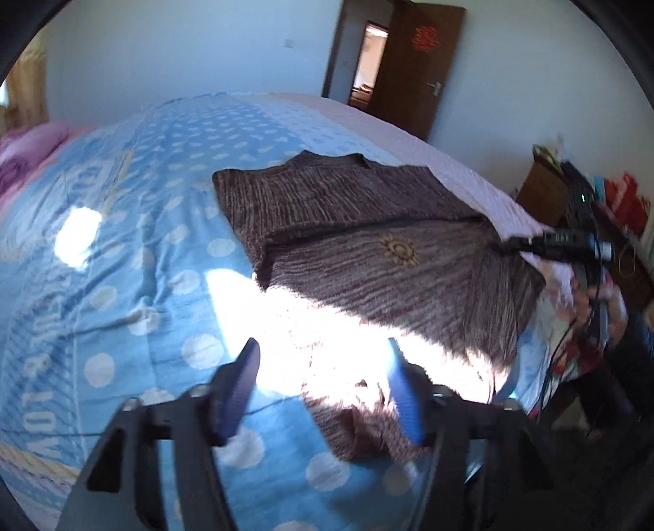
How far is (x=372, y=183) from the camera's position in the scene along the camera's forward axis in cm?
37.0

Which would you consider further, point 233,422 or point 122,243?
point 122,243

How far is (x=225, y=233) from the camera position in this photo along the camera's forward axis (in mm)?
259

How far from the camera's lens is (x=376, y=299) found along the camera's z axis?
0.219 metres

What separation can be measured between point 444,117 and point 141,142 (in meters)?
2.548

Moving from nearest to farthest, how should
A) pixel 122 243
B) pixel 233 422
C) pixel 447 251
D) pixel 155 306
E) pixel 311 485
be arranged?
pixel 233 422
pixel 311 485
pixel 155 306
pixel 122 243
pixel 447 251

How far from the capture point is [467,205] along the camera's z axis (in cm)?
39.3

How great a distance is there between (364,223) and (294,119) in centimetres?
55.0

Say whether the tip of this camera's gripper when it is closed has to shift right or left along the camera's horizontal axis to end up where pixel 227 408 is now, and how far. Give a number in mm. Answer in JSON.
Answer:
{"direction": "left", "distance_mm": 30}

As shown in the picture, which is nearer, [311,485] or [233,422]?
[233,422]

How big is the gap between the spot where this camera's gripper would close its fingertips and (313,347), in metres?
0.054

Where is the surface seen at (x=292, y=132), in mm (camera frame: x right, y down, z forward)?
(-65, -346, 519)

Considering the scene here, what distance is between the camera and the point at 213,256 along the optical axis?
0.761ft

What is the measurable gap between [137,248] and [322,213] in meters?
0.214

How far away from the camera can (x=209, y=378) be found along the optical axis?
0.150 metres

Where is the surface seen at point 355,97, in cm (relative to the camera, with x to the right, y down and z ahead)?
(69.3, -349.4, 385.9)

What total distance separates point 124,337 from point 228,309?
0.305 feet

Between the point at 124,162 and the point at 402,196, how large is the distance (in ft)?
1.743

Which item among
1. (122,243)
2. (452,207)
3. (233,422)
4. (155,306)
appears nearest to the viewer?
(233,422)

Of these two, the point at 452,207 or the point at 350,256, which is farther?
the point at 452,207

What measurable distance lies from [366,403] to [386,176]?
37.7cm

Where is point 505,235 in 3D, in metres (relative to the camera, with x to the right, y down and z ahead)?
(0.366, -0.085, 0.388)

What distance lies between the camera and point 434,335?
0.205 metres

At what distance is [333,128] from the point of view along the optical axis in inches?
24.57

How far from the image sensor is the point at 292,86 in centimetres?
184.3

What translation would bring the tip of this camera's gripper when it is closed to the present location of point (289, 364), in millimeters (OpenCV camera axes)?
(-21, 26, 39)

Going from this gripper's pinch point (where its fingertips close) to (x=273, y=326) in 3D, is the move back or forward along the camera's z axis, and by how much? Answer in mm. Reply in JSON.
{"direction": "forward", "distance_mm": 56}
